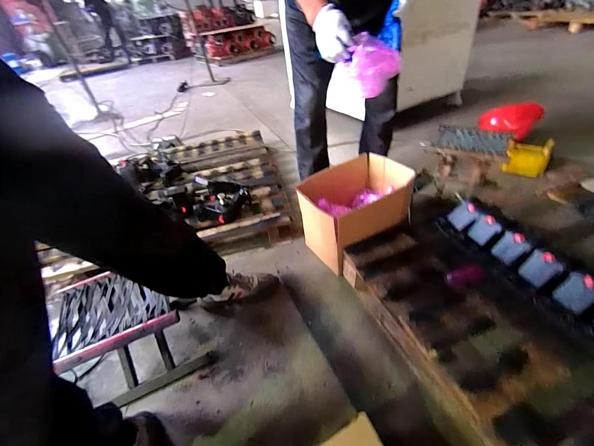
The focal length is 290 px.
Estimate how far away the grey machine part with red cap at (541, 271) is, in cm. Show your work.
Edges: (553, 255), (528, 283)
True span ≈ 8.9 cm
Apparent span = √((553 - 528)² + (283 - 255)²) = 38 px
Depth = focal length · true span / apparent span = 290 · 8.9 / 38 = 67.9 cm
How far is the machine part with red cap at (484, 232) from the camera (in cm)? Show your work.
Edges: (495, 219), (473, 241)
True span ≈ 8.8 cm
Apparent span = √((495 - 473)² + (241 - 219)²) = 31 px
Depth = focal length · true span / apparent span = 290 · 8.8 / 31 = 82.3 cm
